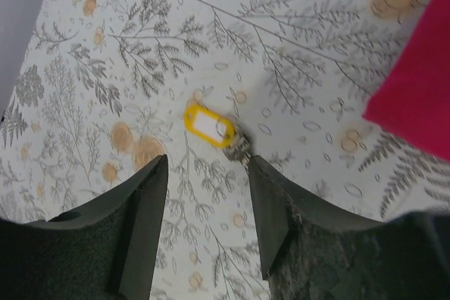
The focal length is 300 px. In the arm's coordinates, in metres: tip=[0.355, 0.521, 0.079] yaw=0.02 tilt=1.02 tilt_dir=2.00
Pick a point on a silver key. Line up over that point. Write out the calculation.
Silver key: pixel (239, 151)
Spot straight below the gripper: (261, 153)
Offset right in the image ≈ -0.017 m
Offset up in the image ≈ 0.000 m
Image right, in the arm's axes = (cos(yaw), sin(yaw)) = (cos(0.02), sin(0.02)) = (1.000, 0.020)
Image up, in the arm's axes = (-sin(yaw), cos(yaw)) = (-0.020, 1.000)
Move = offset right * image right + offset up * image up = -0.017 * (1.000, 0.020) + 0.000 * (-0.020, 1.000) = (-0.017, 0.000) m
Target = tip + move = (0.355, 0.521) + (-0.017, 0.000) = (0.338, 0.521) m
Length of the move = sqrt((-0.017)^2 + 0.000^2) = 0.017 m
Already lined up (within 0.02 m)? 0.017 < 0.02, so yes
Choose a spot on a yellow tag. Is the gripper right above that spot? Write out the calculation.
Yellow tag: pixel (213, 128)
Spot straight below the gripper: (261, 153)
Offset right in the image ≈ -0.038 m
Offset up in the image ≈ 0.018 m
Image right, in the arm's axes = (cos(yaw), sin(yaw)) = (cos(0.02), sin(0.02)) = (1.000, 0.020)
Image up, in the arm's axes = (-sin(yaw), cos(yaw)) = (-0.020, 1.000)
Move = offset right * image right + offset up * image up = -0.038 * (1.000, 0.020) + 0.018 * (-0.020, 1.000) = (-0.038, 0.017) m
Target = tip + move = (0.355, 0.521) + (-0.038, 0.017) = (0.317, 0.538) m
Length of the move = sqrt((-0.038)^2 + 0.017^2) = 0.042 m
Lined up (within 0.02 m)? 0.042 >= 0.02, so no
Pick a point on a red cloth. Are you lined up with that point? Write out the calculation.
Red cloth: pixel (410, 106)
Spot straight below the gripper: (261, 153)
Offset right in the image ≈ 0.087 m
Offset up in the image ≈ 0.028 m
Image right, in the arm's axes = (cos(yaw), sin(yaw)) = (cos(0.02), sin(0.02)) = (1.000, 0.020)
Image up, in the arm's axes = (-sin(yaw), cos(yaw)) = (-0.020, 1.000)
Move = offset right * image right + offset up * image up = 0.087 * (1.000, 0.020) + 0.028 * (-0.020, 1.000) = (0.086, 0.030) m
Target = tip + move = (0.355, 0.521) + (0.086, 0.030) = (0.441, 0.551) m
Length of the move = sqrt(0.086^2 + 0.030^2) = 0.091 m
Lined up (within 0.02 m)? 0.091 >= 0.02, so no
